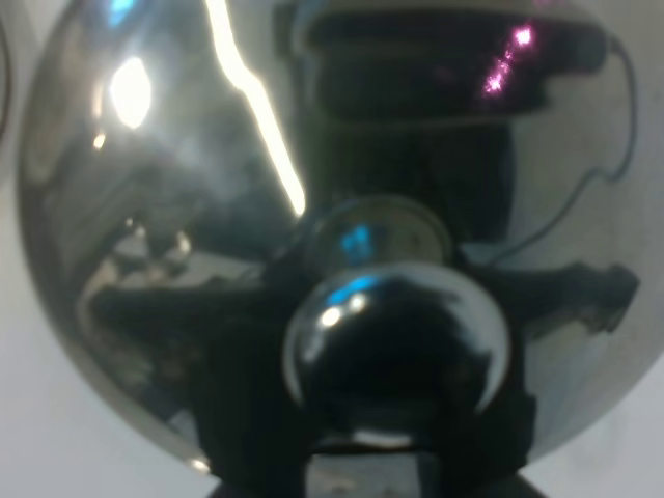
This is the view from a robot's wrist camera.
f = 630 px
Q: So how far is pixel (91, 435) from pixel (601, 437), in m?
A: 0.208 meters
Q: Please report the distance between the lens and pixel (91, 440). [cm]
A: Pixel (91, 440) sits about 20.0 centimeters away.
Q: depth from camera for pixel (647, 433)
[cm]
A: It's 28.2 centimeters away.
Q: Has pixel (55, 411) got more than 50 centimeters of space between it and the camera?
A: No.
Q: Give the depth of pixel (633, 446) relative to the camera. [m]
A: Close to 0.280 meters.
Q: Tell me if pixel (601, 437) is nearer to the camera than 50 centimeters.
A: Yes.
